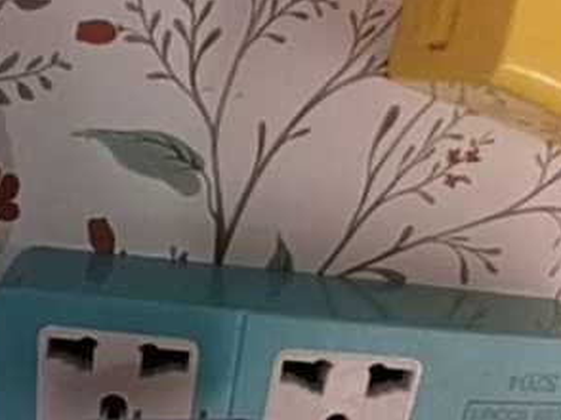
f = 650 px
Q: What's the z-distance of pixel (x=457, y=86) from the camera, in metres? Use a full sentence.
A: The distance between the lens and pixel (x=457, y=86) is 0.123 metres.
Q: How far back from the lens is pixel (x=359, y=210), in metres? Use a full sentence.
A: In camera coordinates, pixel (x=359, y=210) has a depth of 0.163 metres.
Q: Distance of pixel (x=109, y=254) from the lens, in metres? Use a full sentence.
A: Seen from the camera, pixel (x=109, y=254) lies at a depth of 0.152 metres.
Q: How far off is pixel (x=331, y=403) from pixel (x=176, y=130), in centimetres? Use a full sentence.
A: Pixel (x=331, y=403) lies at a distance from pixel (x=176, y=130) of about 7.2 centimetres.
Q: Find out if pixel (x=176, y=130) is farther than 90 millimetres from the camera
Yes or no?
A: yes
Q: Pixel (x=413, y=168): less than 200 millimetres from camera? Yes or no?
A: yes
